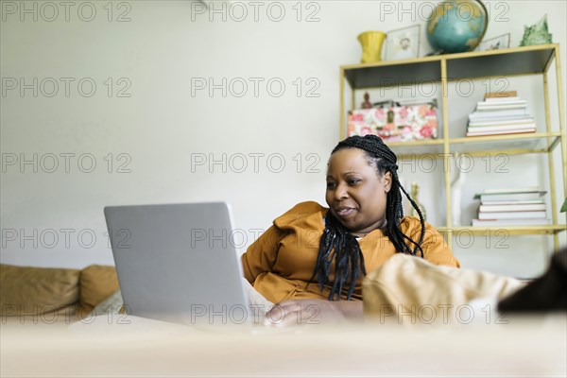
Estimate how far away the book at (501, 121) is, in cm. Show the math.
Edges: (468, 124), (534, 120)
True size ≈ 29.9 cm
Size in the image = √((534 - 468)² + (124 - 120)²) = 66 px
Focal length ≈ 570 px
Depth = focal length · true size / size in the image = 570 · 29.9 / 66 = 258.2 cm
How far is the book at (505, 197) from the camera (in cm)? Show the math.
Edges: (474, 197), (544, 195)
True size ≈ 31.6 cm
Size in the image = √((544 - 474)² + (197 - 195)²) = 70 px
Depth = focal length · true size / size in the image = 570 · 31.6 / 70 = 257.3 cm
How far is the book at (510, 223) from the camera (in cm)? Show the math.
Edges: (471, 222), (549, 222)
True size ≈ 34.5 cm
Size in the image = 549 - 471 = 78 px
Depth = focal length · true size / size in the image = 570 · 34.5 / 78 = 252.1 cm
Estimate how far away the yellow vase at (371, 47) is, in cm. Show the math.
Edges: (371, 30), (371, 63)
True size ≈ 16.8 cm
Size in the image = 63 - 30 = 33 px
Depth = focal length · true size / size in the image = 570 · 16.8 / 33 = 290.2 cm
